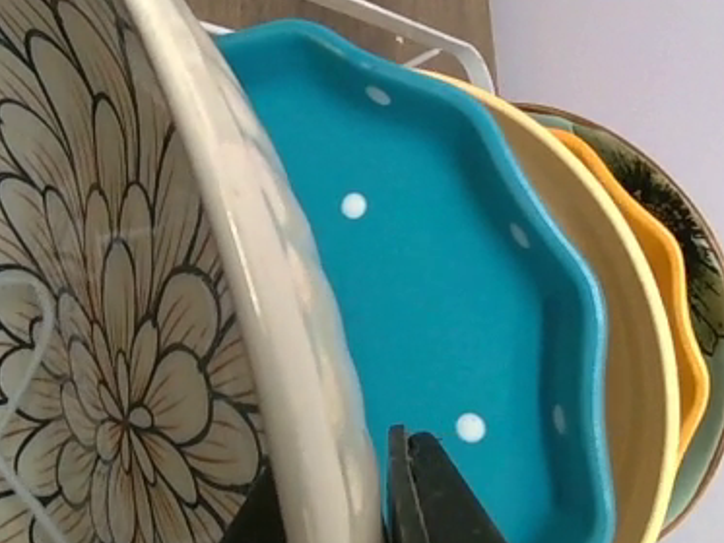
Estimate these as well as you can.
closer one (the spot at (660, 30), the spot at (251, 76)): the spot at (251, 76)
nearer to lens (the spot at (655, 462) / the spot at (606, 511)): the spot at (606, 511)
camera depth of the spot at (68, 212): 0.18 meters
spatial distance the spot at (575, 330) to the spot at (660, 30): 0.54 meters
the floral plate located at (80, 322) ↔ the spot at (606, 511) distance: 0.13 meters
